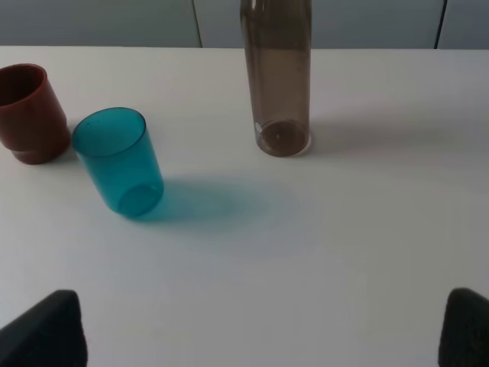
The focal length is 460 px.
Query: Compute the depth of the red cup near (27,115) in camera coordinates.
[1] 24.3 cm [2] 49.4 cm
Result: 2
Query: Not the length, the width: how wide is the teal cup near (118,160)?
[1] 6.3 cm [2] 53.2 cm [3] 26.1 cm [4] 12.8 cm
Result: 1
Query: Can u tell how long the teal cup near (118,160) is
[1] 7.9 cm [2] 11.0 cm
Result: 2
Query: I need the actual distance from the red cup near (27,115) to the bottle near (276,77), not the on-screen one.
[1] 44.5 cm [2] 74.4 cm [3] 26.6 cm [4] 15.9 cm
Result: 3
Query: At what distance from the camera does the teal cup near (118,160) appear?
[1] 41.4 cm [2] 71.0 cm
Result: 1
